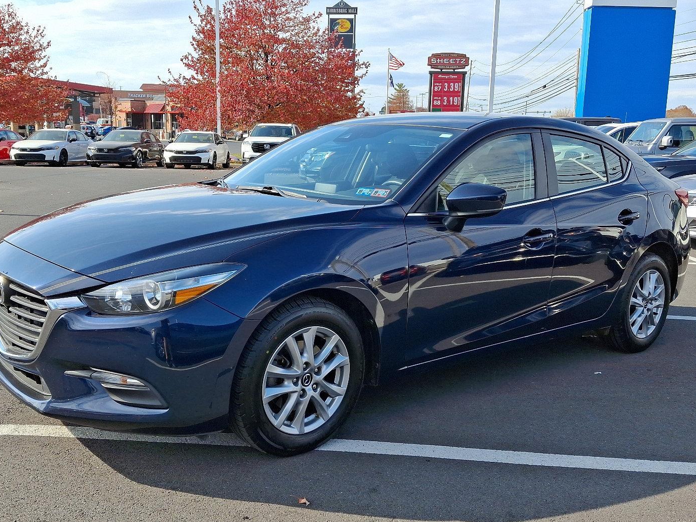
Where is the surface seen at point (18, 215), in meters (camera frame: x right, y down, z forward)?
(-5.59, -0.77, 12.13)

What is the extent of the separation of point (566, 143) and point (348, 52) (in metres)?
34.0

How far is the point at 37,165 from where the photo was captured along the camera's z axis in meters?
28.7

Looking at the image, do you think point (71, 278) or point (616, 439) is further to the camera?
point (616, 439)

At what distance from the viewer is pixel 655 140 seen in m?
15.3

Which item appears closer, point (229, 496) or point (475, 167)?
point (229, 496)

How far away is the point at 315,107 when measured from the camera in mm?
34625

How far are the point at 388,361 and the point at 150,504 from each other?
1.37 meters

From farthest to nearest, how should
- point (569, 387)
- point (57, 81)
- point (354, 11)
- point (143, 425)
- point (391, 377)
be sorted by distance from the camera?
point (354, 11), point (57, 81), point (569, 387), point (391, 377), point (143, 425)

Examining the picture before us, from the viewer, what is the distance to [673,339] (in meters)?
5.75

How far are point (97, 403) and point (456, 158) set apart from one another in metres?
2.30

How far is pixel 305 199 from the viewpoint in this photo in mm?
4000

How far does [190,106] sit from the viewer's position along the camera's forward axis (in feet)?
122

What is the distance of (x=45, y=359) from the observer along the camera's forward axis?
3.07 meters

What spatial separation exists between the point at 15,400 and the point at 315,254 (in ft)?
6.57

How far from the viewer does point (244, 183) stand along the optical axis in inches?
181

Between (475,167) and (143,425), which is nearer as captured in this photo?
(143,425)

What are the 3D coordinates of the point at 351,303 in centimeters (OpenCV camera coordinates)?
(2, 21, 355)

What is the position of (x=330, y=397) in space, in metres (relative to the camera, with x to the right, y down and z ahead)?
(-0.09, 0.68, 3.59)

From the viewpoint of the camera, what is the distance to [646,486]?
3329mm

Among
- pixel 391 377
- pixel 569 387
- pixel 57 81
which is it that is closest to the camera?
pixel 391 377

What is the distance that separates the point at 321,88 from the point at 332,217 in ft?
105

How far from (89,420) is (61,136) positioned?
2812 centimetres
